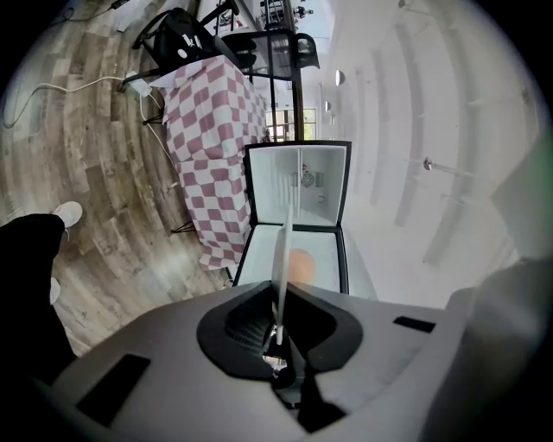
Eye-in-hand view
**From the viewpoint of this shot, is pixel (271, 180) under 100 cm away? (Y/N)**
Y.

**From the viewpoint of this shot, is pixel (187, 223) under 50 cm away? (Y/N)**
N.

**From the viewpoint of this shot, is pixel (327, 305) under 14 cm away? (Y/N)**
Y.

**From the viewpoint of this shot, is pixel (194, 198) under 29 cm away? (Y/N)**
N.

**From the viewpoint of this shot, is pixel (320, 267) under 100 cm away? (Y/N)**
Y.

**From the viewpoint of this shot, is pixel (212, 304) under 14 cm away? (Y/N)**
Y.

